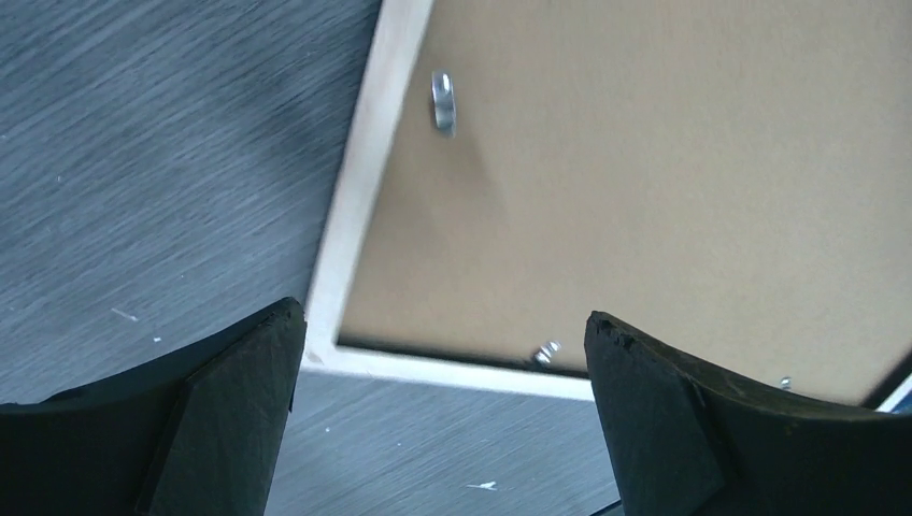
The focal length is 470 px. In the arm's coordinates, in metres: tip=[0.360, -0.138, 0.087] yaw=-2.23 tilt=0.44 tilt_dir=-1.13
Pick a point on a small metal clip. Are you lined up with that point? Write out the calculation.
Small metal clip: pixel (441, 83)
Going straight down, the gripper lands at: (416, 233)
Gap right in the image ~ 0.011 m
Gap up in the image ~ 0.062 m
Image right, in the arm's axes = (cos(yaw), sin(yaw)) = (cos(-2.23), sin(-2.23)) = (-0.612, -0.790)
Image up, in the arm's axes = (-sin(yaw), cos(yaw)) = (0.790, -0.612)
Move = gap right * image right + gap up * image up = 0.011 * (-0.612, -0.790) + 0.062 * (0.790, -0.612) = (0.042, -0.047) m
New position = tip + move = (0.360, -0.138) + (0.042, -0.047) = (0.402, -0.185) m
Length of the move = sqrt(0.042**2 + (-0.047)**2) = 0.063 m
Lined up (within 0.02 m)? 0.063 >= 0.02, so no
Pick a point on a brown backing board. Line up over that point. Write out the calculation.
Brown backing board: pixel (672, 166)
Going straight down, the gripper lands at: (416, 233)
Gap right in the image ~ 0.123 m
Gap up in the image ~ 0.023 m
Image right, in the arm's axes = (cos(yaw), sin(yaw)) = (cos(-2.23), sin(-2.23)) = (-0.612, -0.790)
Image up, in the arm's axes = (-sin(yaw), cos(yaw)) = (0.790, -0.612)
Move = gap right * image right + gap up * image up = 0.123 * (-0.612, -0.790) + 0.023 * (0.790, -0.612) = (-0.057, -0.111) m
New position = tip + move = (0.360, -0.138) + (-0.057, -0.111) = (0.303, -0.249) m
Length of the move = sqrt((-0.057)**2 + (-0.111)**2) = 0.125 m
Lined up before the move (within 0.02 m)? 0.125 >= 0.02, so no
